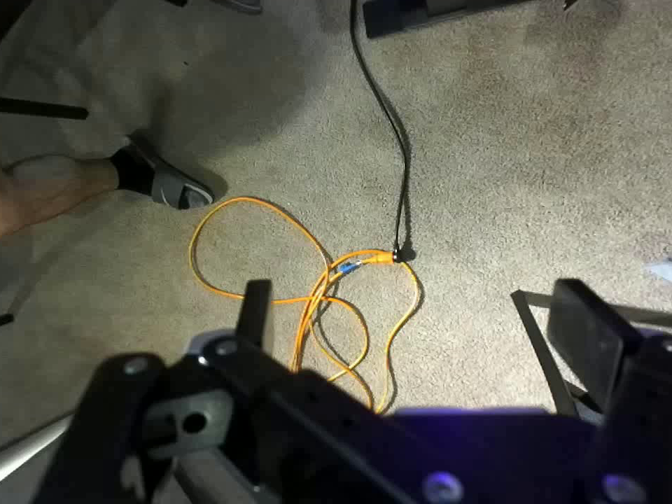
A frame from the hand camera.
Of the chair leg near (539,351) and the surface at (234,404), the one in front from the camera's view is the surface at (234,404).
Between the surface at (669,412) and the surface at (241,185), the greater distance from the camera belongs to the surface at (241,185).
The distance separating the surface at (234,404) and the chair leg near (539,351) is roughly 101cm.
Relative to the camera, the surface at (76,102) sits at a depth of 141cm.
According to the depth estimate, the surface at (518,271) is 126cm from the camera.
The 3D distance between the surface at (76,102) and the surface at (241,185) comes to 53cm.
